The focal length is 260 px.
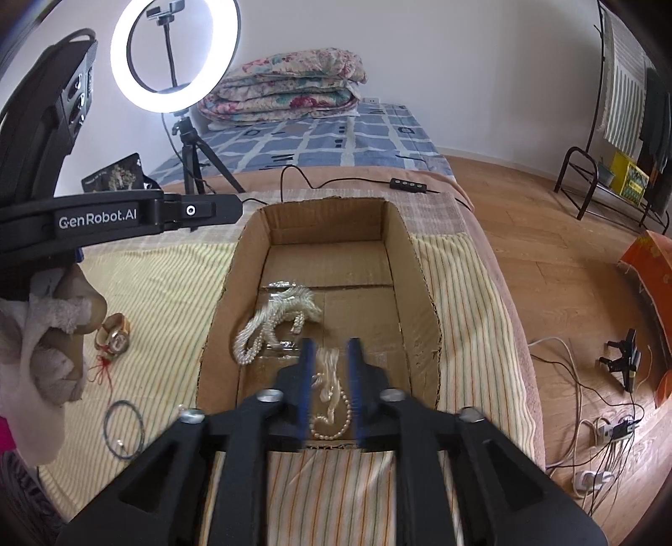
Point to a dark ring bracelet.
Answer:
(124, 429)

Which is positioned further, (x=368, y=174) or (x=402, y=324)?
(x=368, y=174)

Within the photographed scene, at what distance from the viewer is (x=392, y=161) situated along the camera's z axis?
569mm

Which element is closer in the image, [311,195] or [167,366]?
[167,366]

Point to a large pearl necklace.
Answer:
(273, 324)

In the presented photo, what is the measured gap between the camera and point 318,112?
931mm

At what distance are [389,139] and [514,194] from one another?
0.886 metres

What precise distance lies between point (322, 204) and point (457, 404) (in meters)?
0.265

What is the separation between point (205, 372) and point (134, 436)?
0.146 m

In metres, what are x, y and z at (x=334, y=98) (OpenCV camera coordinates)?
(0.015, -0.746, 0.878)

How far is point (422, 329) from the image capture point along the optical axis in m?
0.204

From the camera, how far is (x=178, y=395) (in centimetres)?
21.0

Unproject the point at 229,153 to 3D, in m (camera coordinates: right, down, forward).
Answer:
(-0.320, -0.397, 0.699)

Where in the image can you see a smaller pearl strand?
(332,403)

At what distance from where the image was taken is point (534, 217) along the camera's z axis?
3.088 feet

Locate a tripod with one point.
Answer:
(177, 55)

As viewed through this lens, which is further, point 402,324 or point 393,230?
point 393,230

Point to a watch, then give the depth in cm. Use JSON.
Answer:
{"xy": [114, 336], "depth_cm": 22.9}

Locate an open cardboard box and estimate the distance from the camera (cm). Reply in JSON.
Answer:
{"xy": [414, 269], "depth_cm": 22.9}

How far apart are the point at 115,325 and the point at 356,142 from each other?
73.2cm

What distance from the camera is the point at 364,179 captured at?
0.470m

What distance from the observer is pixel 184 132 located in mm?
338

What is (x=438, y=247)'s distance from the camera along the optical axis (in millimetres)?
320
